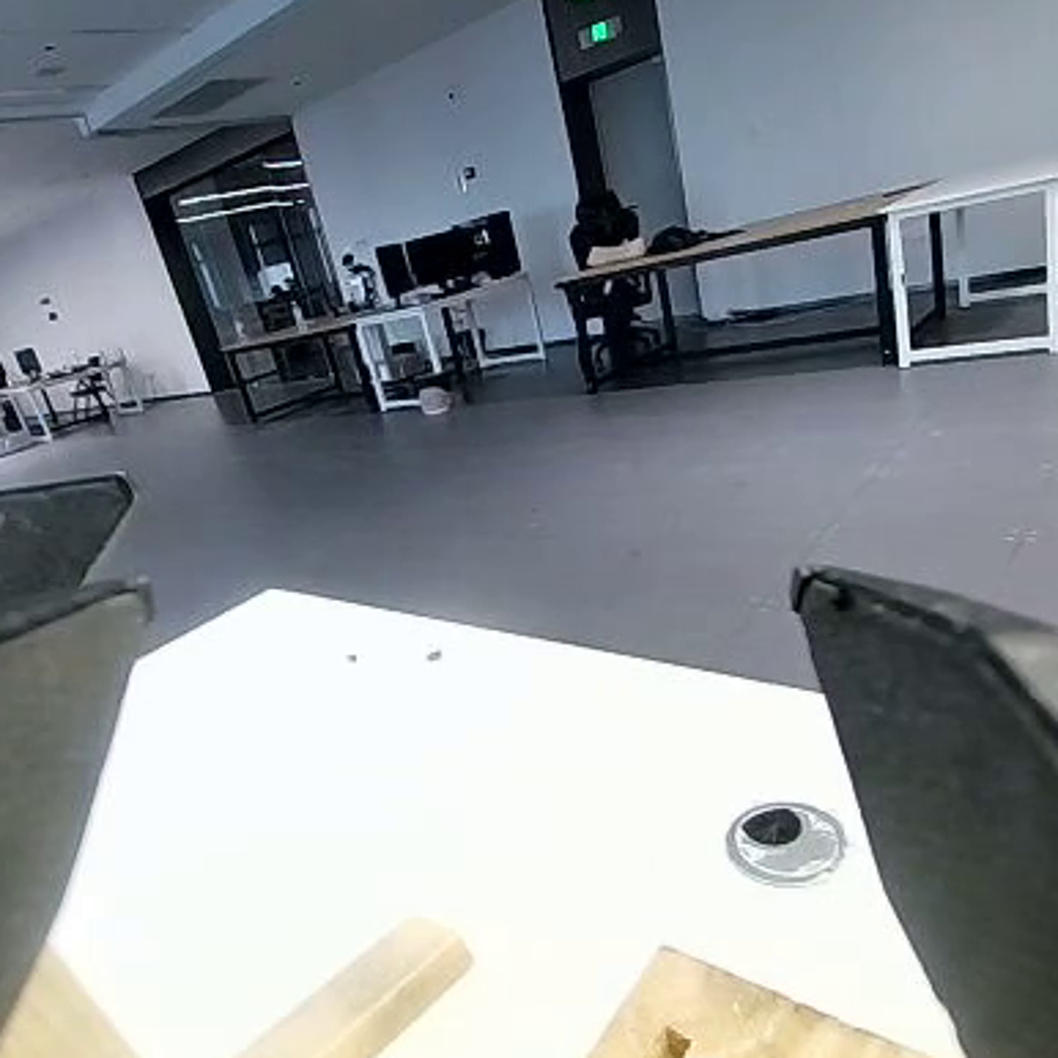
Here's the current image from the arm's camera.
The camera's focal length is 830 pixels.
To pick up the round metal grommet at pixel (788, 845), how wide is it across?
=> 4.8 centimetres, roughly.
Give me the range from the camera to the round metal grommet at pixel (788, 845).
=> 35.4 centimetres from the camera.
